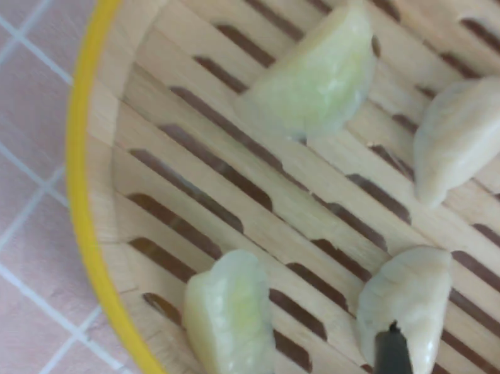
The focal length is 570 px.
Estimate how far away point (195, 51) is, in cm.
20.2
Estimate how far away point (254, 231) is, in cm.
20.5
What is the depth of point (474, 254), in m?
0.207
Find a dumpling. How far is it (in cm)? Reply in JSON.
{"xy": [226, 313], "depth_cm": 19.1}
